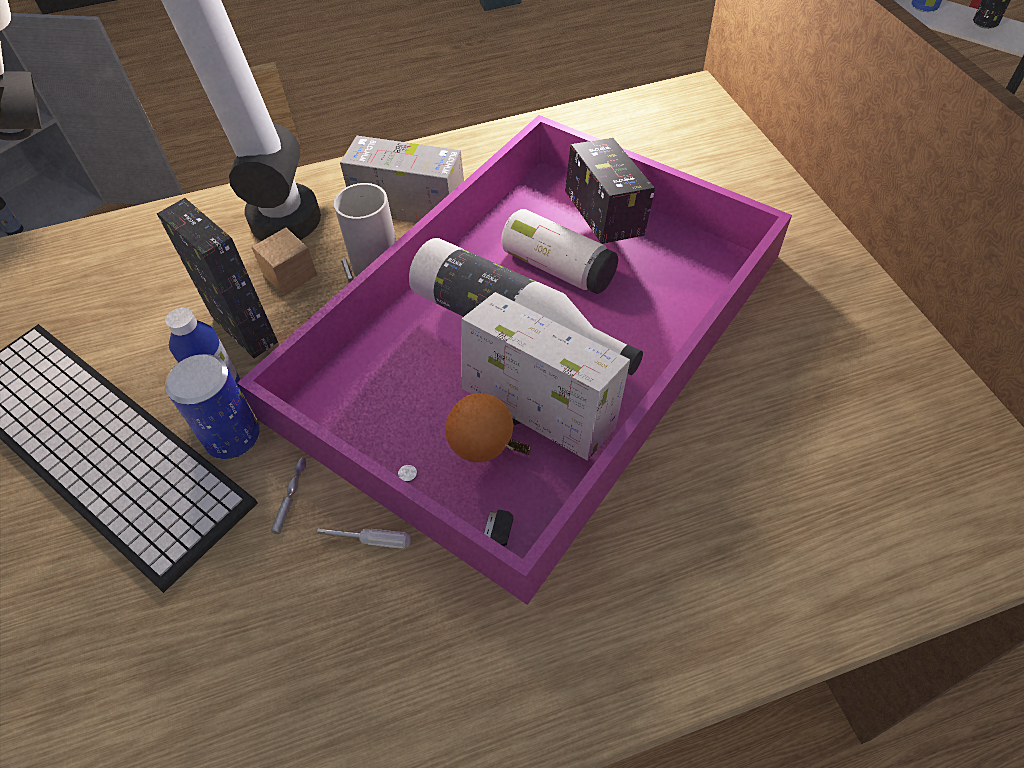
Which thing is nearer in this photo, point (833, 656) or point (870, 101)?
point (833, 656)

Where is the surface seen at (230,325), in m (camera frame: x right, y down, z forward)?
(-0.353, -0.073, 0.965)

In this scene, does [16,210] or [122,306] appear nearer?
[122,306]

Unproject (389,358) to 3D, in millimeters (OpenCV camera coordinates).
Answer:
(-155, -32, 975)

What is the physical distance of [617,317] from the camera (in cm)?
100.2

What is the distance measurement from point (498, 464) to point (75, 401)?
1.718ft

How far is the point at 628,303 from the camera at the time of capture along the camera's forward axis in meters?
1.015

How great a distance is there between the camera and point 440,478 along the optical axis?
0.870 m

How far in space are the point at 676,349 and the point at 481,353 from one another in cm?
26.7

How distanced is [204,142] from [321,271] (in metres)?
1.945

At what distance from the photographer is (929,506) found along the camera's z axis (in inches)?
32.73

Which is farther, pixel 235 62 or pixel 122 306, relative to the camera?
pixel 122 306

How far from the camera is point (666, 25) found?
3.039 metres

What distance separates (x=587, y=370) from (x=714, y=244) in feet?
1.300

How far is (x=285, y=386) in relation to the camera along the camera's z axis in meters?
0.926

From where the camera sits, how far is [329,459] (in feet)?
2.813

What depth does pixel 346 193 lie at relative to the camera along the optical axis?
1005mm
